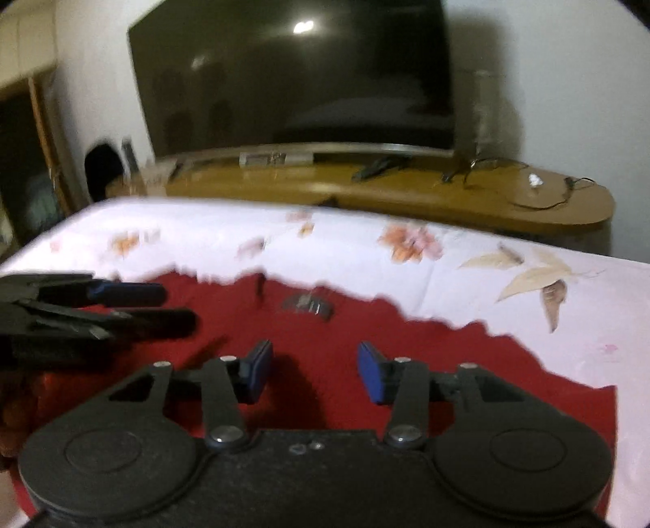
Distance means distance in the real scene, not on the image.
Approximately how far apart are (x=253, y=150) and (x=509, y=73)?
869mm

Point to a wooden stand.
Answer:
[447,195]

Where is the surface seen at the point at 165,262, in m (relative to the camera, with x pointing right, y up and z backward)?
(-0.186, 0.017, -0.331)

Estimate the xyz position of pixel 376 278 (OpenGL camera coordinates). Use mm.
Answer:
(51, -1, -261)

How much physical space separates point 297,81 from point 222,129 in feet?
1.15

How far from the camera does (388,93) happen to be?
630 millimetres

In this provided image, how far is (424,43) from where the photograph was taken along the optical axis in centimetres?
50.9

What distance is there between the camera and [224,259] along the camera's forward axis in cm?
32.0

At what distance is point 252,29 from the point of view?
0.65 m

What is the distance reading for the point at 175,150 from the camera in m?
1.08

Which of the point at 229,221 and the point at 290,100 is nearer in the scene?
the point at 229,221

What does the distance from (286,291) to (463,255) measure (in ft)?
0.56

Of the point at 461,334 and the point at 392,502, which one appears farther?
the point at 461,334

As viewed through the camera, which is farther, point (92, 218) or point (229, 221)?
point (92, 218)

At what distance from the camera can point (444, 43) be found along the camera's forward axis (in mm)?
487

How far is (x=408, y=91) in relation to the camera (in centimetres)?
60.4

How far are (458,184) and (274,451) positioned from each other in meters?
0.73

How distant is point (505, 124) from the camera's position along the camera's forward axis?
2.327 ft
